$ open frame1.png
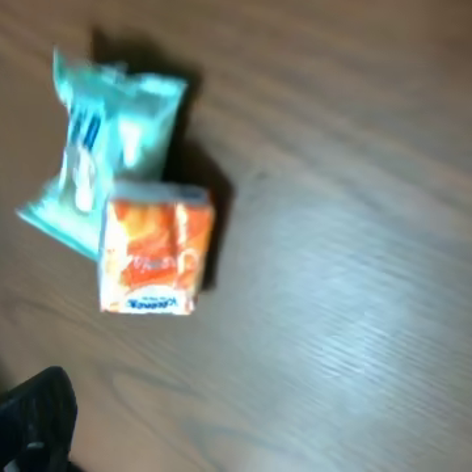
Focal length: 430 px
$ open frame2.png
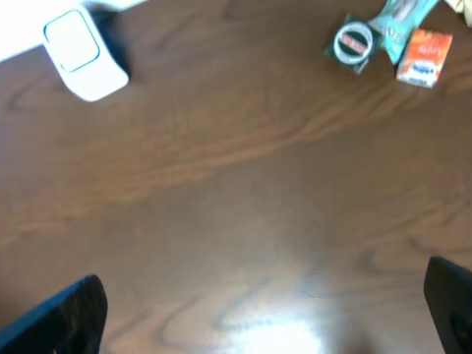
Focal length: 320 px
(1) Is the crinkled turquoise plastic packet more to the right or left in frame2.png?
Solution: right
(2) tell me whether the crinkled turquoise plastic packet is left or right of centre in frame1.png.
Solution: left
